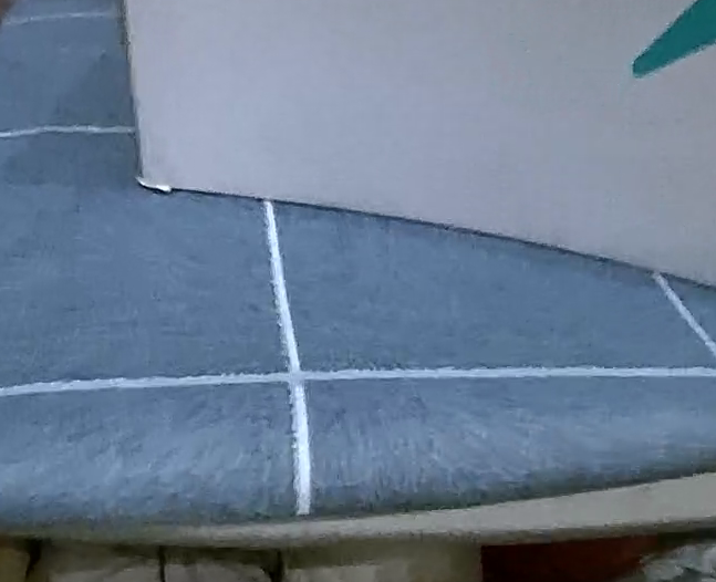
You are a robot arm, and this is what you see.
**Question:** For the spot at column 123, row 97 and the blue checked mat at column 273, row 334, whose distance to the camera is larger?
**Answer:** spot at column 123, row 97

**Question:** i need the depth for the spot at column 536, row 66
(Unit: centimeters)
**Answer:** 17.8

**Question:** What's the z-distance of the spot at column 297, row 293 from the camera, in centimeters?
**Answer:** 18.2

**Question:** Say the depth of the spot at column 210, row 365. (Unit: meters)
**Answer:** 0.155

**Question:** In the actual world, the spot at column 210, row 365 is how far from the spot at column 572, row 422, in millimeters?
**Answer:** 89

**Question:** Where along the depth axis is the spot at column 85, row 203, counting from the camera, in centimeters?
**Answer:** 20.1

